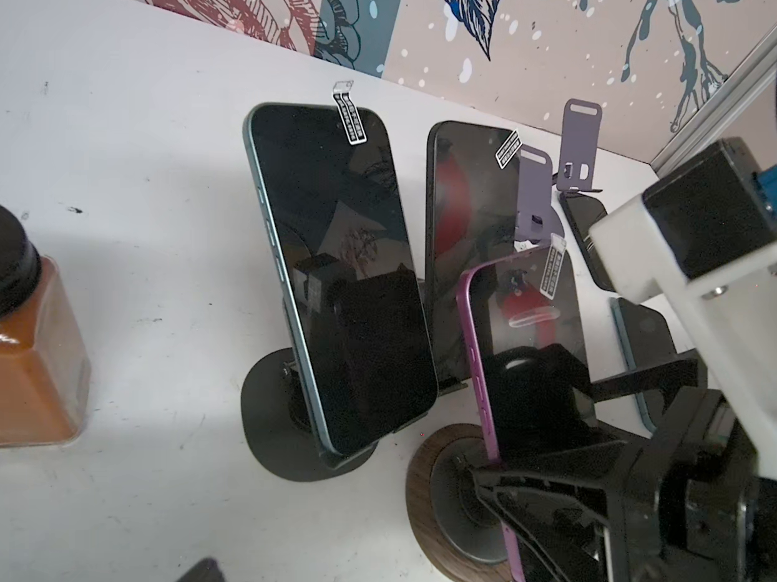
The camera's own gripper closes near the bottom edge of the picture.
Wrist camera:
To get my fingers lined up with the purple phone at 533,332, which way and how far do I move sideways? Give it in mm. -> right 52
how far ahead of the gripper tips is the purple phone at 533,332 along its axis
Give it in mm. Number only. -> 112
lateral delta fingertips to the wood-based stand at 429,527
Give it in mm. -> right 4
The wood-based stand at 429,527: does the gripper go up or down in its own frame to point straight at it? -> down
